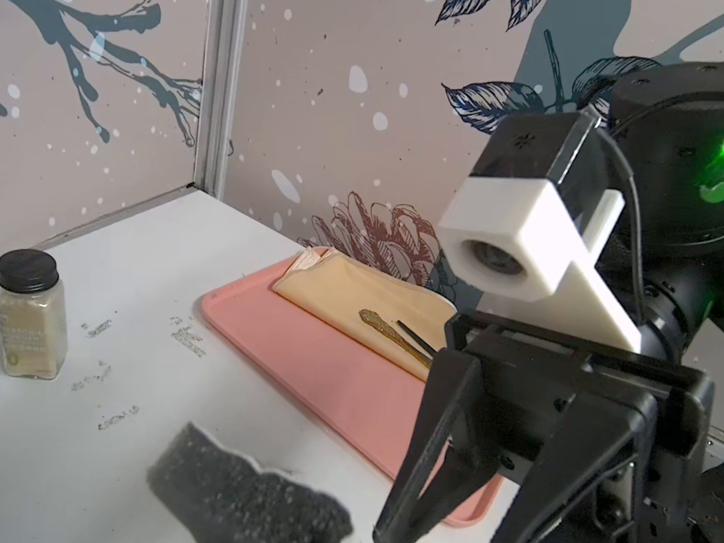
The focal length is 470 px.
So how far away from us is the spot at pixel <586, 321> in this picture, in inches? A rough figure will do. ~7 inches
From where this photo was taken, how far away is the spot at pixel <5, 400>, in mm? ~380 millimeters
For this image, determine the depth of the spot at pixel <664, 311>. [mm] ~205 millimeters
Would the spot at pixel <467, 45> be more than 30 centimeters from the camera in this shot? Yes
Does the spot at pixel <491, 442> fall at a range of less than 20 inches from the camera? Yes
